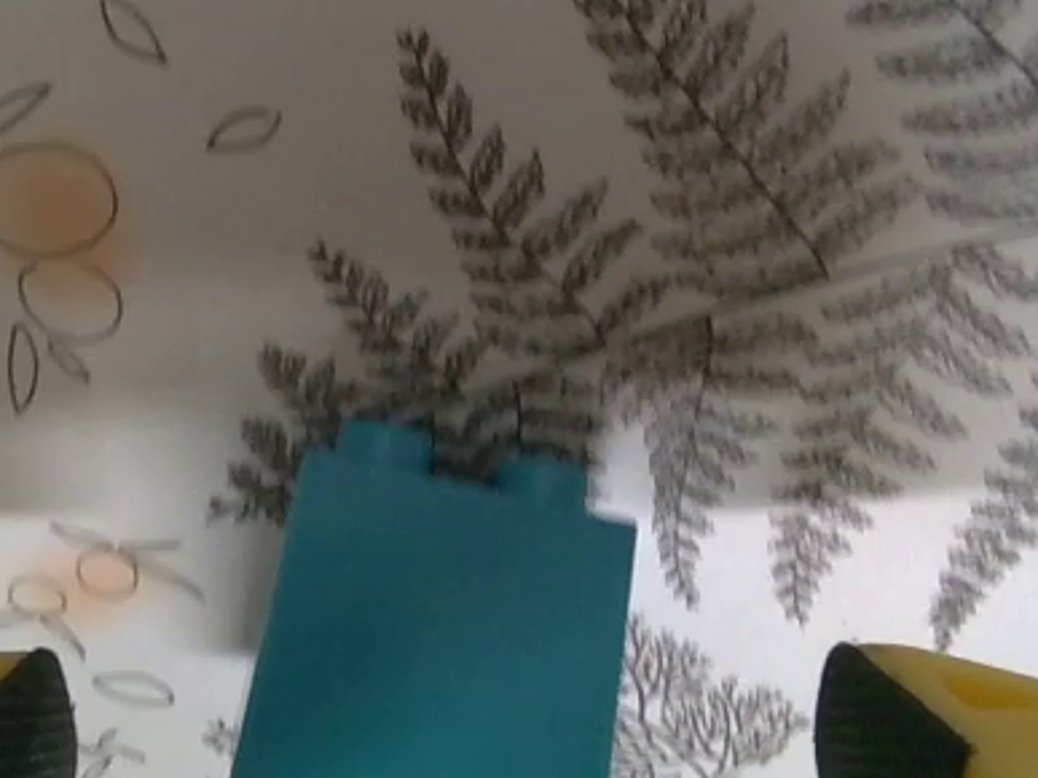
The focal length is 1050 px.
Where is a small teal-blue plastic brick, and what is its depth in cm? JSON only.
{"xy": [438, 639], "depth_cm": 9.1}
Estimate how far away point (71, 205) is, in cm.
9.5
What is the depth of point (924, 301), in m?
0.098
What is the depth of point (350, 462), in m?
0.093
